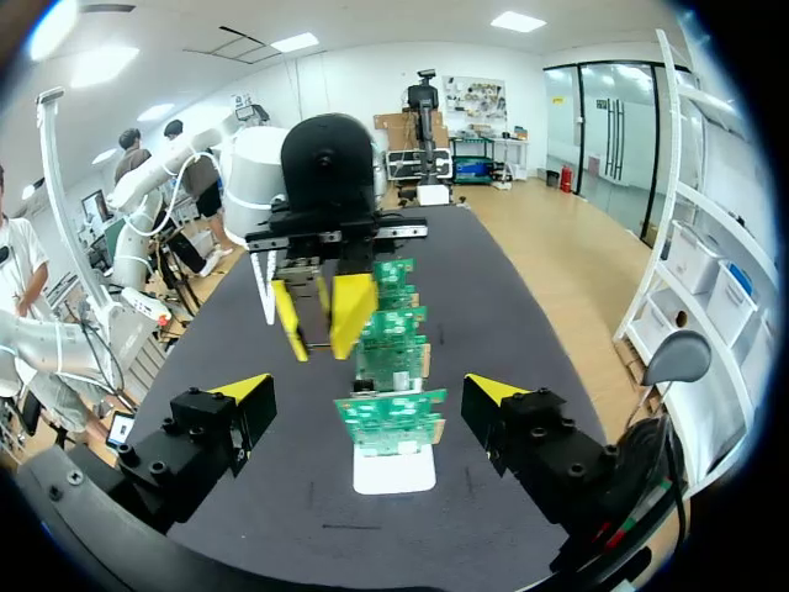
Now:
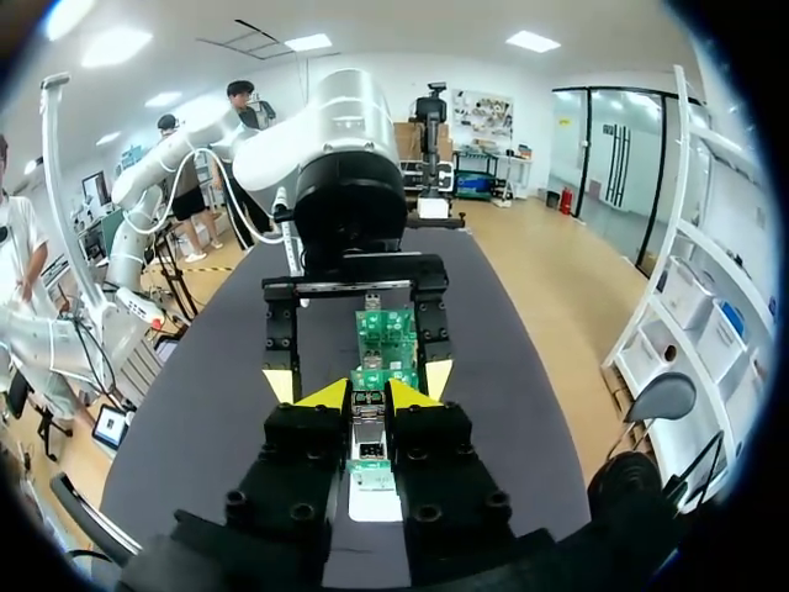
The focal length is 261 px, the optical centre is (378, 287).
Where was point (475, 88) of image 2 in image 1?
[465, 73]
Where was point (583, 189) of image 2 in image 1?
[582, 166]
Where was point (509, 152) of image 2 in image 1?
[505, 134]
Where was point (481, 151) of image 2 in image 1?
[477, 135]
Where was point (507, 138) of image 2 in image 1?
[502, 121]
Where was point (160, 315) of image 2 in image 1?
[166, 311]
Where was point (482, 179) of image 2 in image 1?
[480, 163]
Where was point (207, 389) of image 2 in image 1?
[212, 371]
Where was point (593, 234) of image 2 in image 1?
[595, 210]
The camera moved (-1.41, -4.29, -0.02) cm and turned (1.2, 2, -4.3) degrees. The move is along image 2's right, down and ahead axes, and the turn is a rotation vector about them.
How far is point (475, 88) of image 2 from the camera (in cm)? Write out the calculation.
Same point in image 1: (465, 73)
Lens distortion: too large to triangulate
Depth by eye: about 279.6 cm
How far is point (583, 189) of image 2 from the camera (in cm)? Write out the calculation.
Same point in image 1: (582, 166)
Lens distortion: too large to triangulate
Depth by eye: about 279.6 cm
